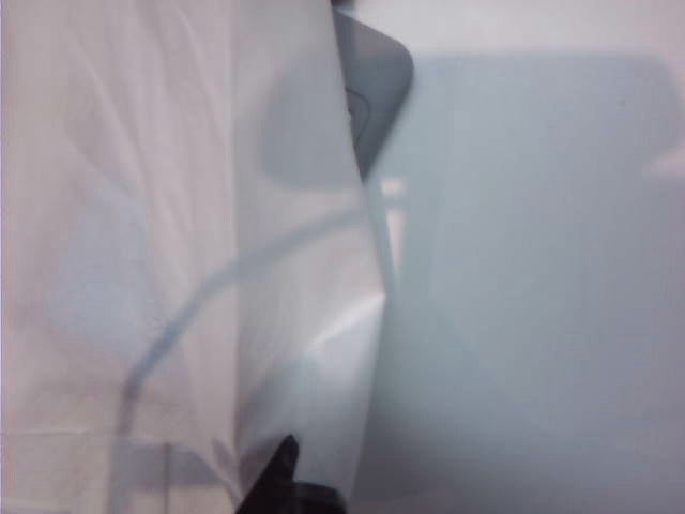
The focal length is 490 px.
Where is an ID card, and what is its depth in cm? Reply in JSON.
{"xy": [377, 74], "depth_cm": 12.1}
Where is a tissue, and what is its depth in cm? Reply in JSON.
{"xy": [161, 214], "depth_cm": 12.8}
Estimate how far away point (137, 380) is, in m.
0.13
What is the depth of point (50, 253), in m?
0.13
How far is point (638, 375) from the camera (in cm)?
12.6
